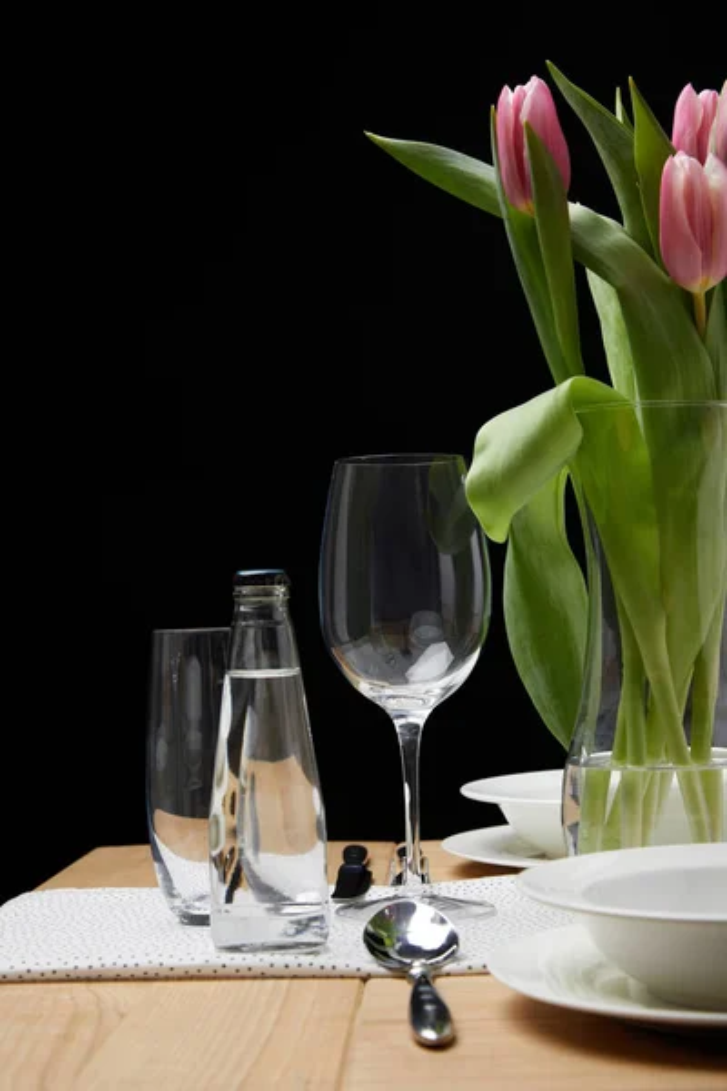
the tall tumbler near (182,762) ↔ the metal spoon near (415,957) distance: 0.7 ft
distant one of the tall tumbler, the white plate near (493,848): The white plate
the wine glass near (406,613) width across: 0.3 ft
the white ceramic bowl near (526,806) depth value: 4.8 ft
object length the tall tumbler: 0.5 ft
